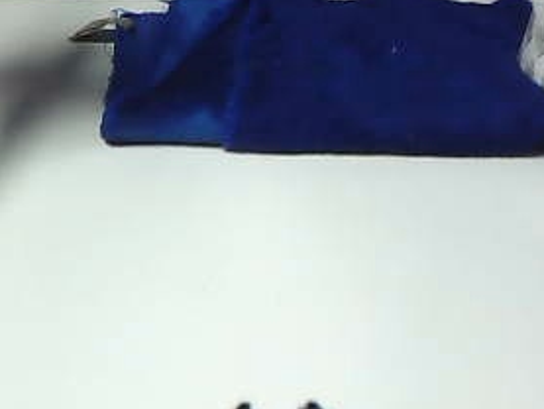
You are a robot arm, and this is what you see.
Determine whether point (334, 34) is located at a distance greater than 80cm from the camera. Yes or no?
no
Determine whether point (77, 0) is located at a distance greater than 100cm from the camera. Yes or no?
no
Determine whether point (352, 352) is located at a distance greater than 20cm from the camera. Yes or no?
yes
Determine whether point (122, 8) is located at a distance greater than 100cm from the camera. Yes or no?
no
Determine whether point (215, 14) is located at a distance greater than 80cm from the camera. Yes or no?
no
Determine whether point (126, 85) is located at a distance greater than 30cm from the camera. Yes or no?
yes
